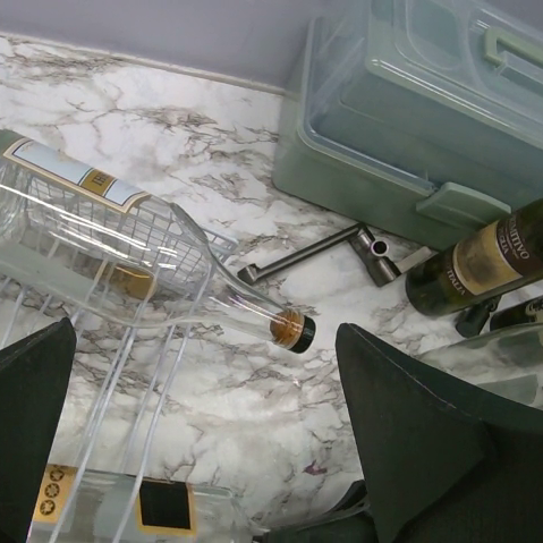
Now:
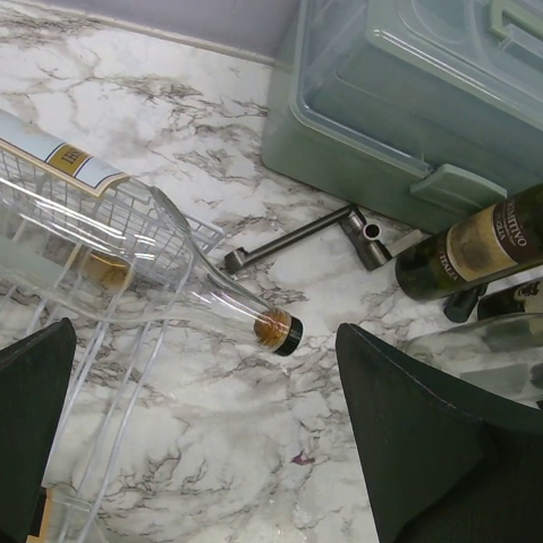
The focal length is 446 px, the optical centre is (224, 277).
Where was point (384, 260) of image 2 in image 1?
[394, 276]
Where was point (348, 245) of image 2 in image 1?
[358, 262]
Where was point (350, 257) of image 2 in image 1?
[360, 274]
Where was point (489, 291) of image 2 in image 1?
[500, 307]
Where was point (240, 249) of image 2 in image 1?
[253, 266]
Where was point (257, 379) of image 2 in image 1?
[270, 389]
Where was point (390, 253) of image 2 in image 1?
[399, 269]
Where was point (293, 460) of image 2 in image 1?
[305, 470]
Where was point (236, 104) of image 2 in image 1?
[248, 131]
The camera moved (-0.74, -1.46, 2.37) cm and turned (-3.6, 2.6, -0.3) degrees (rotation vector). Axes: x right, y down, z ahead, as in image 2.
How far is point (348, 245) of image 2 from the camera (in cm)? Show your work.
Match in image 1: (358, 262)
Lens distortion: small
With the camera's turn undone = (358, 262) rotated by (3.6, -2.6, 0.3) degrees = (337, 235)
Shift in x = 337 - 348 = -11 px
Pixels from centre = 337 - 224 = 113 px
Depth = (focal length · move right - pixels from centre · move ahead) / shift = (446 · (-0.74) - 113 · 2.37) / (-11) = (-330.04 - 267.81) / (-11) = -597.85 / (-11) = 54.4 cm
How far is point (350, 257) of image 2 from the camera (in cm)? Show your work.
Match in image 1: (360, 274)
Lens distortion: small
With the camera's turn undone = (360, 274) rotated by (3.6, -2.6, 0.3) degrees = (339, 247)
Shift in x = 339 - 350 = -11 px
Pixels from centre = 339 - 224 = 115 px
Depth = (focal length · move right - pixels from centre · move ahead) / shift = (446 · (-0.74) - 115 · 2.37) / (-11) = (-330.04 - 272.55) / (-11) = -602.59 / (-11) = 54.8 cm
